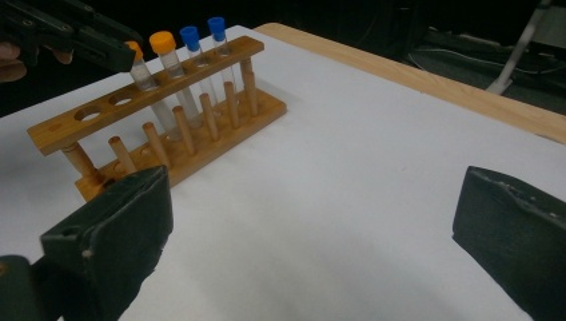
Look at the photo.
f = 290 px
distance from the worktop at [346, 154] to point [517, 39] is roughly 205.4 centimeters
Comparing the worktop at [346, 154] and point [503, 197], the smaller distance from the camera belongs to point [503, 197].
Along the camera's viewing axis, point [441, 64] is 165.5 centimeters out.
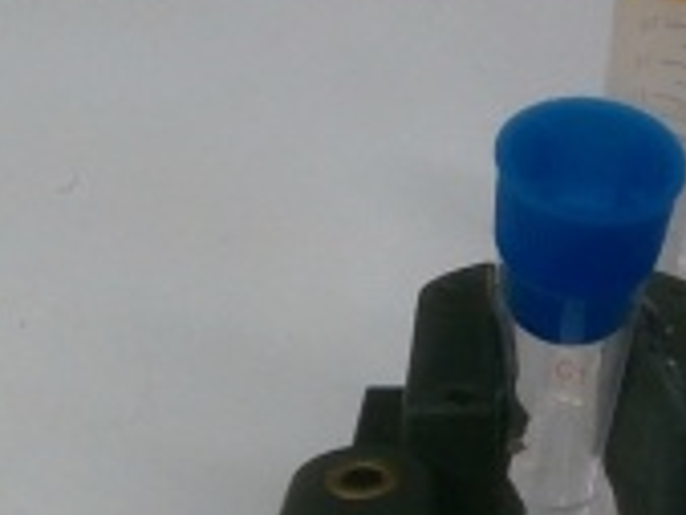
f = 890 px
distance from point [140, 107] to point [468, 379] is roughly 21.5 centimeters
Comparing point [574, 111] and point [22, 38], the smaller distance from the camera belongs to point [574, 111].
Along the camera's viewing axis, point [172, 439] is 19.6 centimeters out.
